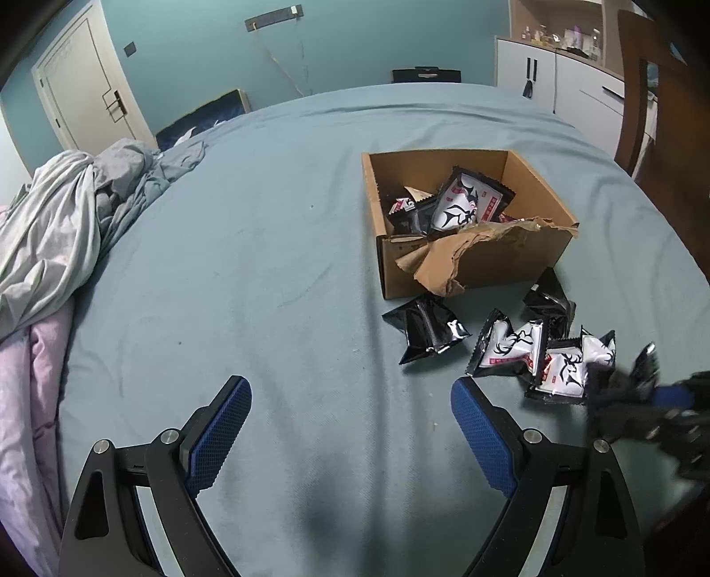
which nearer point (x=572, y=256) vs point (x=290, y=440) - point (x=290, y=440)
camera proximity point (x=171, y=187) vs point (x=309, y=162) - point (x=309, y=162)
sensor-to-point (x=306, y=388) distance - 8 in
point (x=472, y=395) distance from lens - 4 in
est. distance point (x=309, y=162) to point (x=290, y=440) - 15 in
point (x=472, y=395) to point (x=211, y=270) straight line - 12 in
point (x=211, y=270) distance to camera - 11 in
